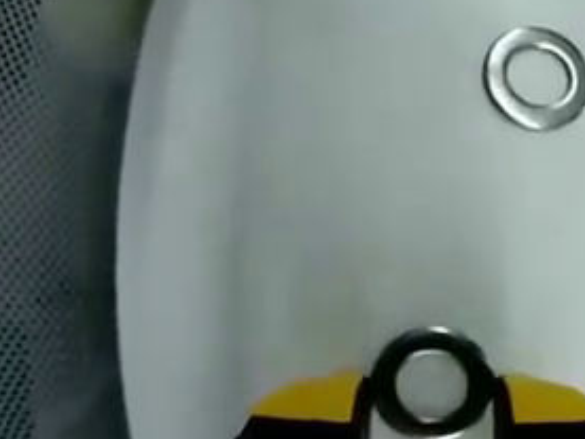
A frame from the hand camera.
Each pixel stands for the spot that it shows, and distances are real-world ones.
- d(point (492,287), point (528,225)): 2.1 centimetres
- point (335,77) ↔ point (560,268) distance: 9.2 centimetres
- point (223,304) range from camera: 14.2 centimetres
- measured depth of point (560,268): 11.3 centimetres
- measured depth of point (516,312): 11.5 centimetres
